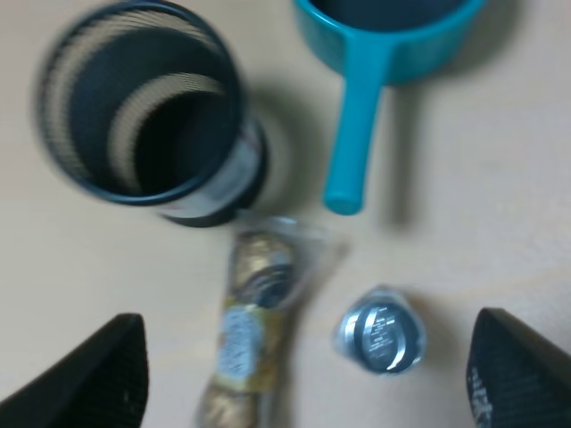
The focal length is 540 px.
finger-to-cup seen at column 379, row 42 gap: 7.3 in
